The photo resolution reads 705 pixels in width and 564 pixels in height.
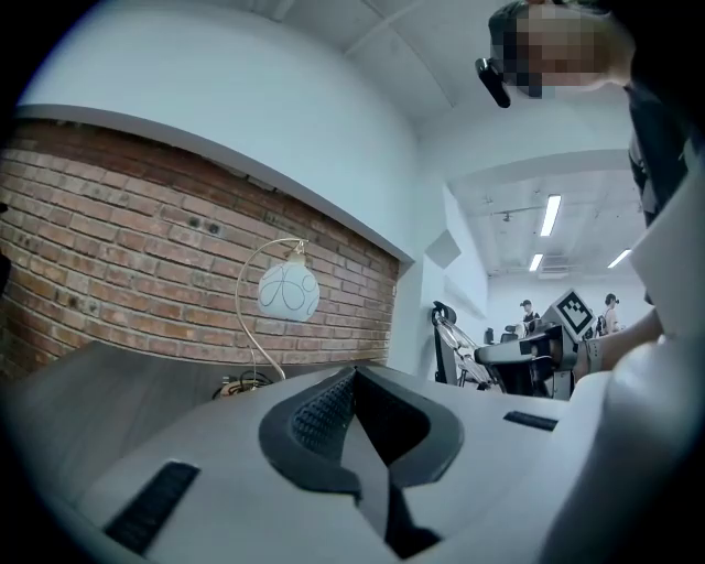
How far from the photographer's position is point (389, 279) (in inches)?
43.75

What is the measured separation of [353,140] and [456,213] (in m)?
1.028

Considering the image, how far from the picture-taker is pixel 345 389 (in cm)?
9.2

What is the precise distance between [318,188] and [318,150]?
0.201 metres

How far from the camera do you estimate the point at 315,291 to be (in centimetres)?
33.9

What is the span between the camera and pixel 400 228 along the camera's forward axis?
984 mm

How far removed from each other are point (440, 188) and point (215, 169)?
1.353 meters

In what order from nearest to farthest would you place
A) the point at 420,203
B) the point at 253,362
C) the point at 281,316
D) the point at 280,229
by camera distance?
the point at 281,316 → the point at 253,362 → the point at 280,229 → the point at 420,203

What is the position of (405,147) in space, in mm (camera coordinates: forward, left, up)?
(1187, -457, 1198)

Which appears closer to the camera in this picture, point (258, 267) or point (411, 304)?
point (258, 267)

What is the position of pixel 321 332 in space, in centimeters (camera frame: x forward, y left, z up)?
(73.6, 15.1, -22.8)

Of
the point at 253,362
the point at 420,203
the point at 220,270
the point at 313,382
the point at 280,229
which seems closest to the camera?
the point at 313,382

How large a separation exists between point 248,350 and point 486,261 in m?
5.749

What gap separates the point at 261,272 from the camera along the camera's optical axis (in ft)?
1.884

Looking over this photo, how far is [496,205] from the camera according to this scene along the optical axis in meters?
2.196

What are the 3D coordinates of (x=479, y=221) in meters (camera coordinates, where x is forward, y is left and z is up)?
(2.723, -2.491, 1.206)

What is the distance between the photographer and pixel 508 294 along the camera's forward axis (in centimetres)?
412.5

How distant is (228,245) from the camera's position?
0.492 meters

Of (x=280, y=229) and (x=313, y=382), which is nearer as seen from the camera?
(x=313, y=382)

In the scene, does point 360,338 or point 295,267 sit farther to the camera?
point 360,338

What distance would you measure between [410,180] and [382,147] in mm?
352

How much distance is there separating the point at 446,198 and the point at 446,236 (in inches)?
12.68

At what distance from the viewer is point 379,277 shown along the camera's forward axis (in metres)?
1.041
